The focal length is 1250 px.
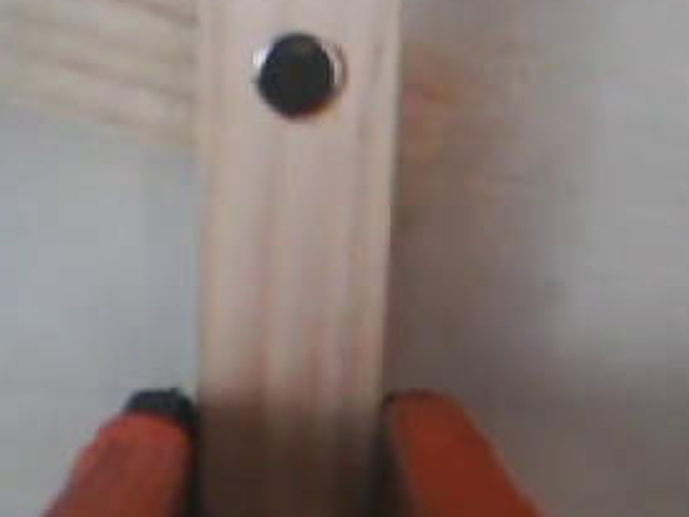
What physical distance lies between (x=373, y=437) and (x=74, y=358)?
40 millimetres

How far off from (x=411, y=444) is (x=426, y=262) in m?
0.037

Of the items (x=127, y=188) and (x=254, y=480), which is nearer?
(x=254, y=480)

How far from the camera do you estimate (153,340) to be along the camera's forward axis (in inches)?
5.27

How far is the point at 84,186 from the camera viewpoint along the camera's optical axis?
0.130m

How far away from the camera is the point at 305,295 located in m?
0.106

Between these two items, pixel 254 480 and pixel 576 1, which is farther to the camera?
pixel 576 1

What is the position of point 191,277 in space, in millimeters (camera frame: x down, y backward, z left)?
(2, -133, 16)

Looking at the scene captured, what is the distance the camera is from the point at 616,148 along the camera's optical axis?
5.41 inches

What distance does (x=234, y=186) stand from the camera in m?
0.103

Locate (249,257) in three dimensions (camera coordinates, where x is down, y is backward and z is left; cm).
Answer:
(0.0, -10.5, 0.8)

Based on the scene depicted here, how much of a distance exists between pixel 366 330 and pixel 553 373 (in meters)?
0.041

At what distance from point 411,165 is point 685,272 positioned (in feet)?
0.108

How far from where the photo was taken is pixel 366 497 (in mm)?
97

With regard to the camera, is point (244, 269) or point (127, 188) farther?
point (127, 188)

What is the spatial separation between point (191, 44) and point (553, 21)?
4.0 centimetres

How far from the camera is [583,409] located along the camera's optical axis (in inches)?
5.59

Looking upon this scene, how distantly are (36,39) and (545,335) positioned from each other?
0.063 m

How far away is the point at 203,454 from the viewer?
107 millimetres

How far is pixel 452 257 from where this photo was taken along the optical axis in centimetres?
13.7

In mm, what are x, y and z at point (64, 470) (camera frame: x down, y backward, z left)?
(23, -135, 30)
